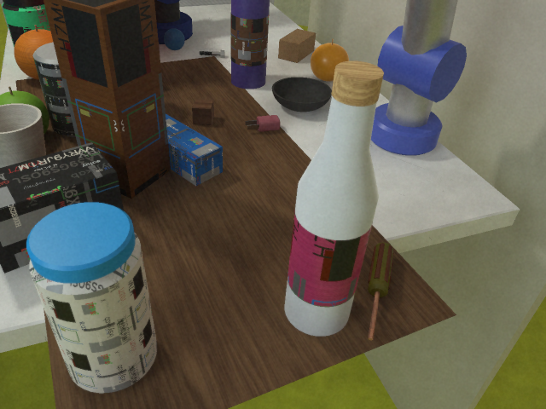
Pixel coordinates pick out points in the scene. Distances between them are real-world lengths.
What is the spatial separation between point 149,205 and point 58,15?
0.213m

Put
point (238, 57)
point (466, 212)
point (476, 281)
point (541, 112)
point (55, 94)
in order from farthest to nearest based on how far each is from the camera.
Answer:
point (476, 281) > point (238, 57) > point (541, 112) > point (55, 94) > point (466, 212)

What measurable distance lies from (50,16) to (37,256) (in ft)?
0.919

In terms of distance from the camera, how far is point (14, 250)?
441 millimetres

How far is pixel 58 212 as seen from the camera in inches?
12.29

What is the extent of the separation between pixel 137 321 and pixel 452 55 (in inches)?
18.98

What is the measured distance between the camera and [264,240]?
1.656 feet

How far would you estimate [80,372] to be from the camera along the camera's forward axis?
34.1 centimetres

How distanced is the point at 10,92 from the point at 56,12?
19.7 centimetres

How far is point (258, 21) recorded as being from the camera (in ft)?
2.385

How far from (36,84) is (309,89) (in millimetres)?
445

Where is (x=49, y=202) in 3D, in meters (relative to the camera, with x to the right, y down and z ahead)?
(-0.208, -0.002, 0.436)

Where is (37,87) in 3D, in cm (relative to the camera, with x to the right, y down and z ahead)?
(-37.9, -18.9, 75.6)

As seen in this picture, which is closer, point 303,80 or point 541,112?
point 541,112

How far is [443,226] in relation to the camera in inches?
21.35

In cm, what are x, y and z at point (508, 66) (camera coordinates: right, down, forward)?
(34.9, -20.6, 70.3)

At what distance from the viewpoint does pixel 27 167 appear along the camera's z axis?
1.510ft

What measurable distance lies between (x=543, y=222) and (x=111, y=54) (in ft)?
2.058

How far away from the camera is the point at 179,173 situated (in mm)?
586

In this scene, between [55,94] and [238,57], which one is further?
[238,57]

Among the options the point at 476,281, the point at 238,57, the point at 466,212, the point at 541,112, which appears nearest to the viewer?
the point at 466,212

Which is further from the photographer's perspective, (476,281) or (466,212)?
(476,281)

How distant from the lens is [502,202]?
583mm
